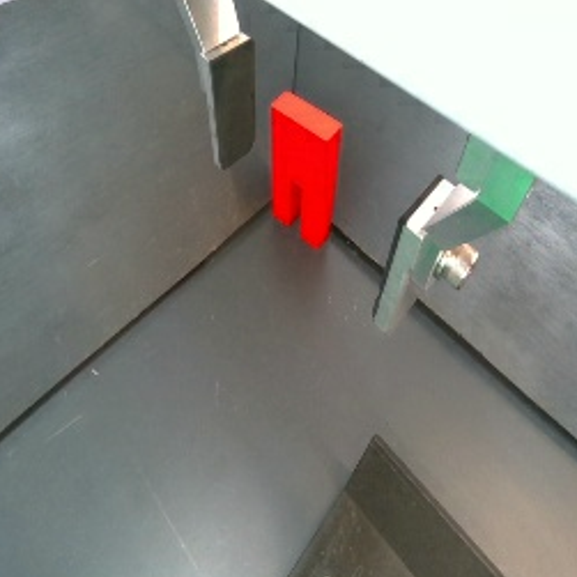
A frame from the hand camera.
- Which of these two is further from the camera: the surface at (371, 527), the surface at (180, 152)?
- The surface at (180, 152)
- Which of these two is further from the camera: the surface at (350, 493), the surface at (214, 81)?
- The surface at (350, 493)
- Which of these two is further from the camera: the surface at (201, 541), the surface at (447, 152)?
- The surface at (447, 152)
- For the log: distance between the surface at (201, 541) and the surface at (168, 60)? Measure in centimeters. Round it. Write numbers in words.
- Thirty-one centimetres
